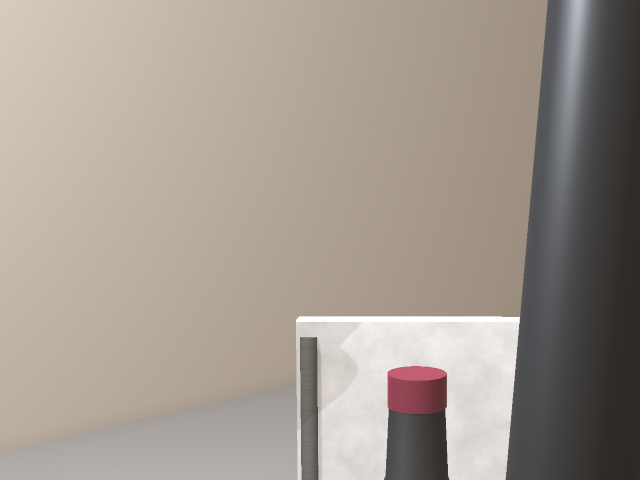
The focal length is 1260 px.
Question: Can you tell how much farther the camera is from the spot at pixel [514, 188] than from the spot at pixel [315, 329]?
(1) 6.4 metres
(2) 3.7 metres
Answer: (2) 3.7 metres

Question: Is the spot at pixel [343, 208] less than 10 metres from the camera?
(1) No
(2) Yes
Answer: (2) Yes

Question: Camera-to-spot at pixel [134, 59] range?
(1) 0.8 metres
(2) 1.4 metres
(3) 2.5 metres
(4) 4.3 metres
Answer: (4) 4.3 metres

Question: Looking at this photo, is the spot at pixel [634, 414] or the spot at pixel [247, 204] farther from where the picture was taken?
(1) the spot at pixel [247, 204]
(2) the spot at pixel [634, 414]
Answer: (1) the spot at pixel [247, 204]

